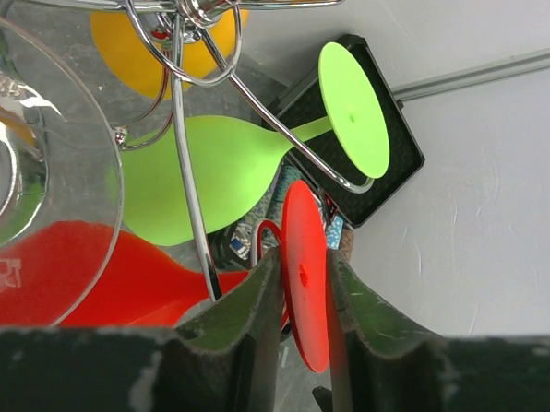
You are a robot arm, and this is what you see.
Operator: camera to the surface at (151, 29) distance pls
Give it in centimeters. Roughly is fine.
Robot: 14 cm
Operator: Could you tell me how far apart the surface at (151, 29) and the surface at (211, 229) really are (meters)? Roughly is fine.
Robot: 0.15 m
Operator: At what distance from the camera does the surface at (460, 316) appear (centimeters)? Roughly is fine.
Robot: 74 cm
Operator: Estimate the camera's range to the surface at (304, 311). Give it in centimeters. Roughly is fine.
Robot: 14 cm
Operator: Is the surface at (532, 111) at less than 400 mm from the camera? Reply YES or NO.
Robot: NO
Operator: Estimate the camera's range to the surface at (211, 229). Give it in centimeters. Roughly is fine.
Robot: 28 cm
